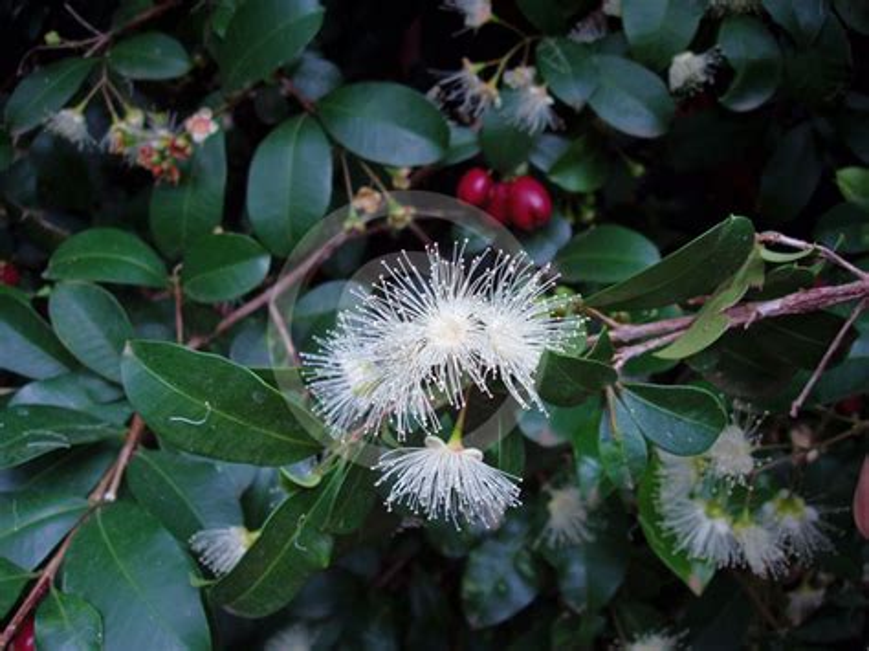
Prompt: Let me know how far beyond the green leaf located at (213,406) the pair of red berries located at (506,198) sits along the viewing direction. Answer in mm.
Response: 112 mm.

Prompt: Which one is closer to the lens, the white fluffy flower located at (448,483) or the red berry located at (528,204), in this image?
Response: The white fluffy flower.

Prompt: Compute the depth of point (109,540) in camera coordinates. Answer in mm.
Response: 407 mm.

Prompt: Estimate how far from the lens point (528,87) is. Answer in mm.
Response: 497 mm.

